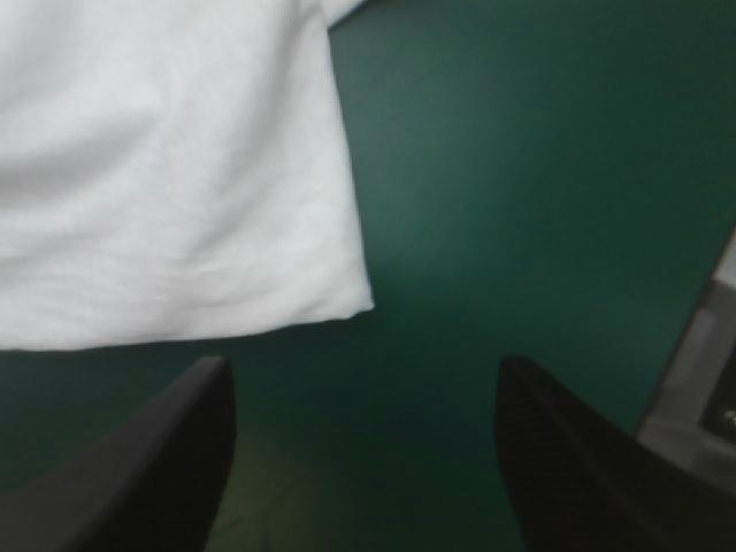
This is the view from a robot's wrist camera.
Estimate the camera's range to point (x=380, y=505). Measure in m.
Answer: 0.203 metres.
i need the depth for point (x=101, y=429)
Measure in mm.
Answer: 189 millimetres.
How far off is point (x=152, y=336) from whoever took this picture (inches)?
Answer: 7.2 inches.
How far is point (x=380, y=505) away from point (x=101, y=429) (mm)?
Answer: 98 millimetres.
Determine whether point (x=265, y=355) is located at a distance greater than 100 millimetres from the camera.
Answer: Yes.
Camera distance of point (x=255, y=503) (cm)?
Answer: 19.6 centimetres.
